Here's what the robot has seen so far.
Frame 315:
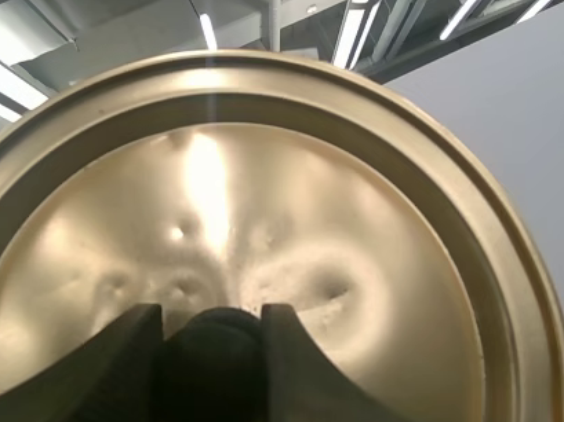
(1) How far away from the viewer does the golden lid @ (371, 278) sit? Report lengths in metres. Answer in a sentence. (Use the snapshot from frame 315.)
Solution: The distance between the lens and the golden lid @ (371, 278) is 0.14 m.
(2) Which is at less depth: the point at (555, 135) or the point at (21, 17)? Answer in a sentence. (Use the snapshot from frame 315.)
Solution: Of the point at (555, 135) and the point at (21, 17), the shallower in depth is the point at (555, 135).
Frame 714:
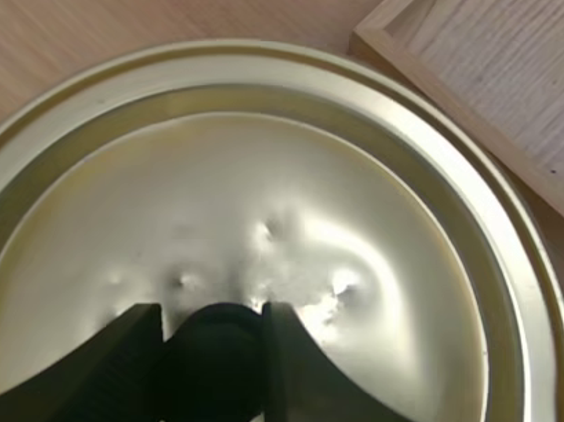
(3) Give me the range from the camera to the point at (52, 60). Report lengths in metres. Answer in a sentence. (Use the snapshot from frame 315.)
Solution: From the lens, the point at (52, 60) is about 2.79 m away.
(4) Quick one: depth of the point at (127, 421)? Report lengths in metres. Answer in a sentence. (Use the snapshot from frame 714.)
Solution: Measured from the camera, the point at (127, 421) is 0.10 m away.
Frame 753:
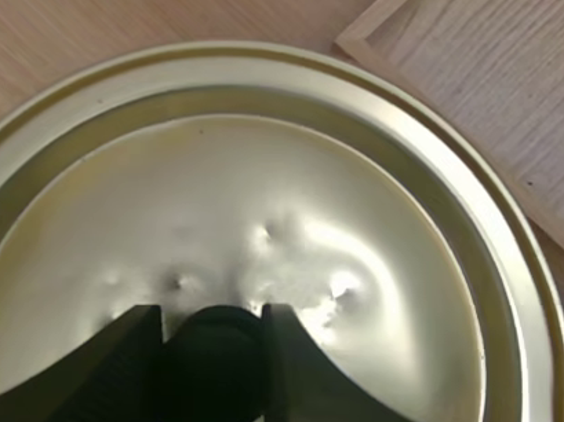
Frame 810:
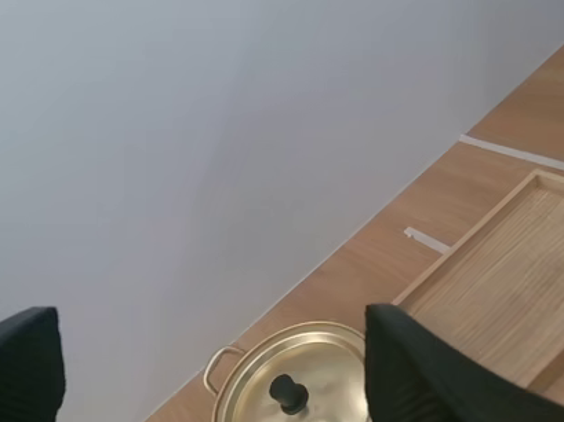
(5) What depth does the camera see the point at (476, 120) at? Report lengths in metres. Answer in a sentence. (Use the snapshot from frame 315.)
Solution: The camera's distance to the point at (476, 120) comes out to 0.53 m.
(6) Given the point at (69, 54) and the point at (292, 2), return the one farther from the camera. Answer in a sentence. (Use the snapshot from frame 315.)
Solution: From the camera's viewpoint, the farther of the point at (69, 54) and the point at (292, 2) is the point at (292, 2).
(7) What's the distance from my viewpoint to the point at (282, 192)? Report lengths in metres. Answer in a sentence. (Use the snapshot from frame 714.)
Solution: The distance from the camera to the point at (282, 192) is 0.14 m.
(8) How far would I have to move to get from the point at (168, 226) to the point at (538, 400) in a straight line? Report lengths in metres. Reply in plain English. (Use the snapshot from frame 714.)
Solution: Straight-line distance, the point at (168, 226) to the point at (538, 400): 0.10 m.
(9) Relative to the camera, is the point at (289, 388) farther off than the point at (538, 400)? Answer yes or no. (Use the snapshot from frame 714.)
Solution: no
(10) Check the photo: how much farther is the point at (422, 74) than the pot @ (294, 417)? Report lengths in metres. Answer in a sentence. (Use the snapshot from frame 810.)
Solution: How much farther the point at (422, 74) is than the pot @ (294, 417) from the camera: 0.22 m.
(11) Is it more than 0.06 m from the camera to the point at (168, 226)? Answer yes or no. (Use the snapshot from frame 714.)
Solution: yes
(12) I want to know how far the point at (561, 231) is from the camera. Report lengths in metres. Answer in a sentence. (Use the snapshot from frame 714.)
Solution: Measured from the camera, the point at (561, 231) is 0.19 m away.
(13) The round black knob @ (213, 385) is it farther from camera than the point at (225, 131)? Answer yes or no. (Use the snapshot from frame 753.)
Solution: no
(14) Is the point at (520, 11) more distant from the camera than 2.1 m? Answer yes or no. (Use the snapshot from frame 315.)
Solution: yes
